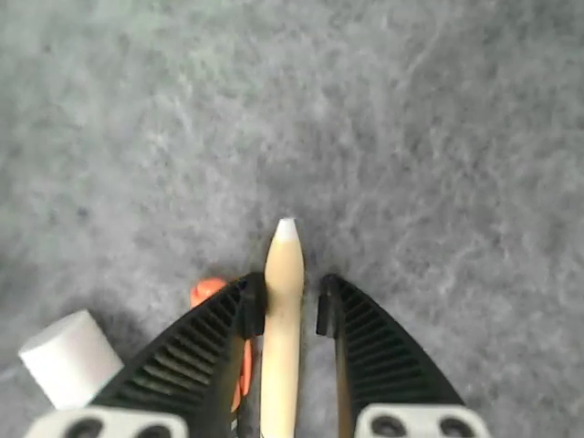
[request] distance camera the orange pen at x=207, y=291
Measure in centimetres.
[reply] About 11.8 cm.
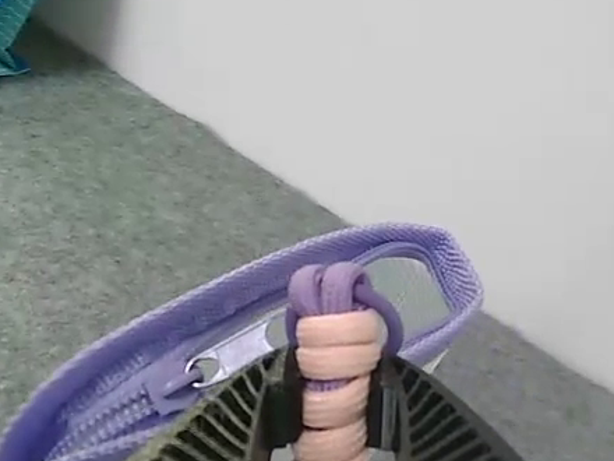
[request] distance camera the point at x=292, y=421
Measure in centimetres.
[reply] About 11.8 cm.
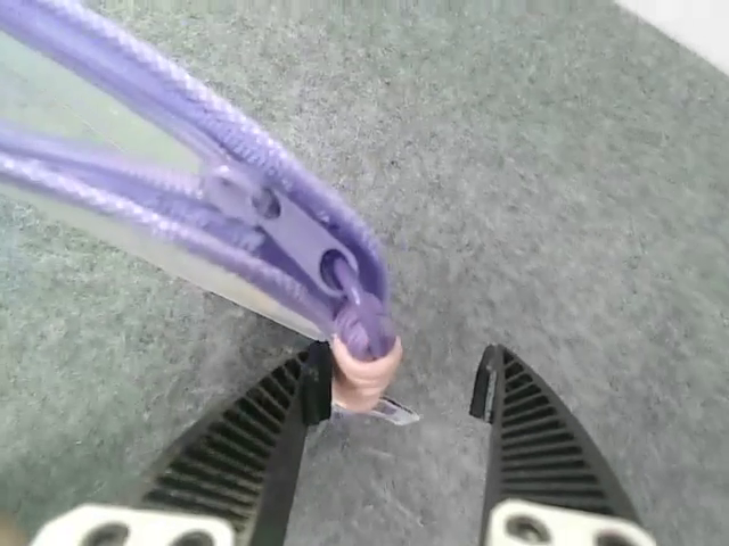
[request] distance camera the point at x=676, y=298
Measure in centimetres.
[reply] About 30.6 cm.
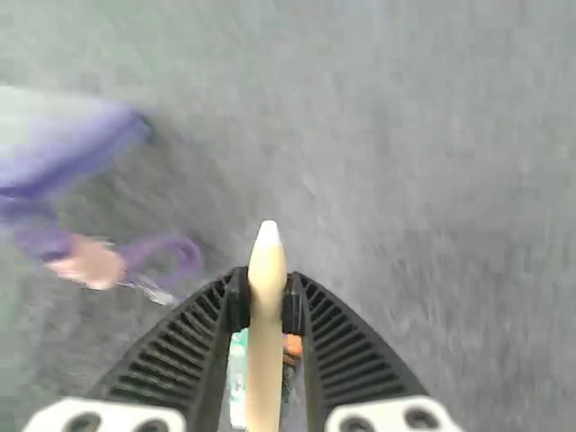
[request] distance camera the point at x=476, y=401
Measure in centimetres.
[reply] About 25.8 cm.
